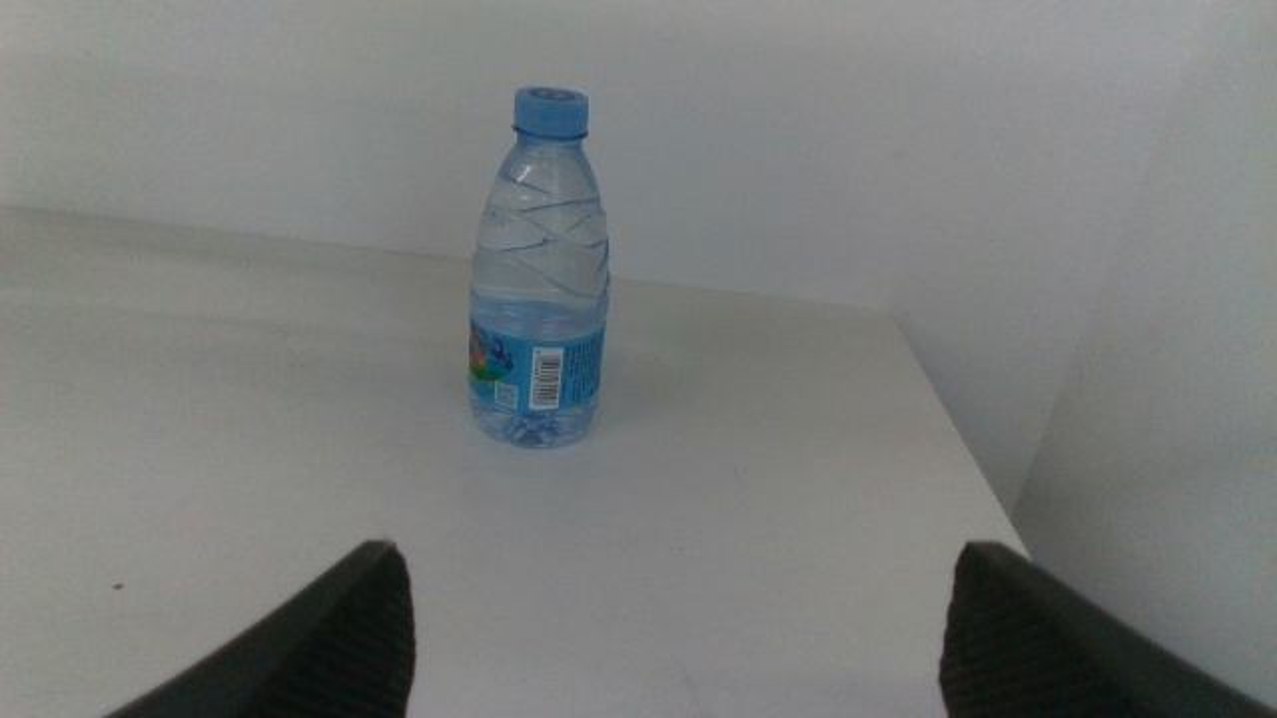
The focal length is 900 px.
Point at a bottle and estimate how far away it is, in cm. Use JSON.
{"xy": [539, 268], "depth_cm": 41.4}
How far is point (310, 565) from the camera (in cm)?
35.7
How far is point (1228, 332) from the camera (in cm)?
51.9
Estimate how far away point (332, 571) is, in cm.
10.5
